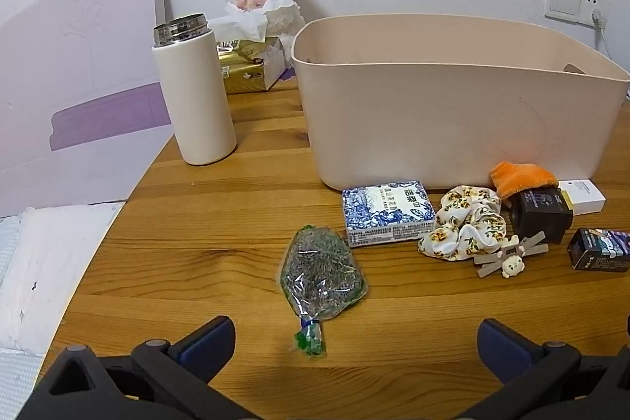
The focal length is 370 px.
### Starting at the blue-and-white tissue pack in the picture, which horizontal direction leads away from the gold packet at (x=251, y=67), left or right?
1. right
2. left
1

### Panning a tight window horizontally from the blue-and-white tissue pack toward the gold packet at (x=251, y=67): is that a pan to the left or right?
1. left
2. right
1

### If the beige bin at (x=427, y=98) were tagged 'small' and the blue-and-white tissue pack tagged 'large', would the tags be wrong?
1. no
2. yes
2

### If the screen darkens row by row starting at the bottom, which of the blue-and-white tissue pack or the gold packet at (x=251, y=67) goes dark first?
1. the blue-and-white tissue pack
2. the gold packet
1

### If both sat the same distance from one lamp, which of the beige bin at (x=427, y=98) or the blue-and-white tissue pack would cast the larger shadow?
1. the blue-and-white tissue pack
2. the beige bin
2

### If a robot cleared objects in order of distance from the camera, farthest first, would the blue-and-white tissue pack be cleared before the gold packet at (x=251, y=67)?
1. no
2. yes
1

